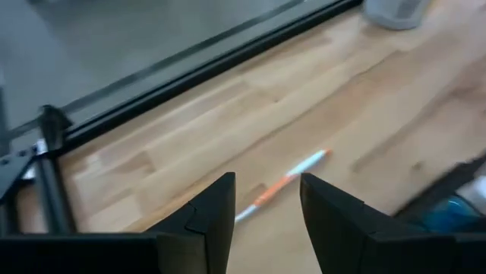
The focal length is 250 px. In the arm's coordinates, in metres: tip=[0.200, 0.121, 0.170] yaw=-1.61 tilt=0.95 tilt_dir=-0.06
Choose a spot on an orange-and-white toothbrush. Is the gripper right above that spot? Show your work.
Orange-and-white toothbrush: at (320, 155)
Where the gripper would land: (252, 252)
Gap right in the image ≈ 0.084 m
Gap up in the image ≈ 0.107 m
Image right, in the arm's axes = (cos(yaw), sin(yaw)) = (cos(-1.61), sin(-1.61)) = (-0.039, -0.999)
Image up, in the arm's axes = (-sin(yaw), cos(yaw)) = (0.999, -0.039)
Move = gap right × image right + gap up × image up = 0.084 × (-0.039, -0.999) + 0.107 × (0.999, -0.039) = (0.104, -0.088) m
Target = tip + move = (0.200, 0.121) + (0.104, -0.088) = (0.304, 0.033) m
Distance to move = √(0.104² + (-0.088)²) = 0.136 m
Lined up (within 0.02 m)? 0.136 ≥ 0.02, so no
